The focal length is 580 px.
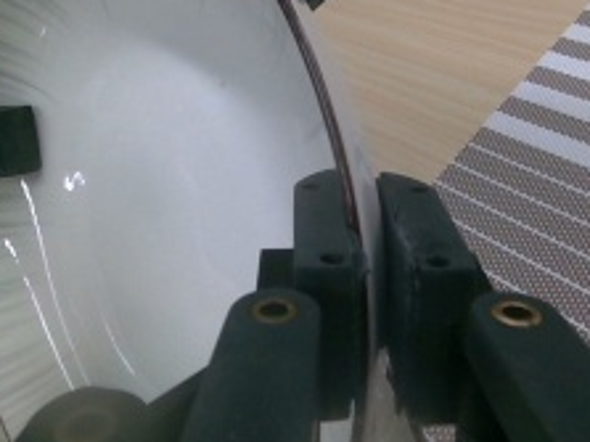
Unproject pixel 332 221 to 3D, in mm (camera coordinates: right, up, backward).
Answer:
(6, 0, -89)

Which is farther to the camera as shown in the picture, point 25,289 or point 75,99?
point 25,289

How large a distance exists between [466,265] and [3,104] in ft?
0.59

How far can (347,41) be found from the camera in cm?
35.2

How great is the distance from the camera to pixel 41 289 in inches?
8.35

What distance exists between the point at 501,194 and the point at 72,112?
17.4cm

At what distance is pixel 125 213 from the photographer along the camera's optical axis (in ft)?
0.63

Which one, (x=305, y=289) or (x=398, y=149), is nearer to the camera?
(x=305, y=289)

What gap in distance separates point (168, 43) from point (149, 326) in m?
0.09

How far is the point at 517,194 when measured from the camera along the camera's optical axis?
0.24m

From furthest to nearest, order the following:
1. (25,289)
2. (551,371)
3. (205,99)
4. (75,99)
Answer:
(25,289) → (75,99) → (205,99) → (551,371)

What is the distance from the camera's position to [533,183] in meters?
0.24

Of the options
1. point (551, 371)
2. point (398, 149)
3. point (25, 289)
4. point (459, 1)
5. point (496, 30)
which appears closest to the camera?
point (551, 371)

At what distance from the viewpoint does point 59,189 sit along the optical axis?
0.21m

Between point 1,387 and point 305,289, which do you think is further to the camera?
point 1,387

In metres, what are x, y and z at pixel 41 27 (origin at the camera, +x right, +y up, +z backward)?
(-0.080, 0.061, -0.179)

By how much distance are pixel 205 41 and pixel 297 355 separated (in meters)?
0.11

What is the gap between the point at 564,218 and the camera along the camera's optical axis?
228 mm

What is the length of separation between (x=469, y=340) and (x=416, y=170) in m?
0.21

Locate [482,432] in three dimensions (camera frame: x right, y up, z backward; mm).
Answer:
(23, -26, -71)

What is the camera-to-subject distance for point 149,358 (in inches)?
7.73

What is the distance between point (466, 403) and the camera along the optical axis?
0.07m
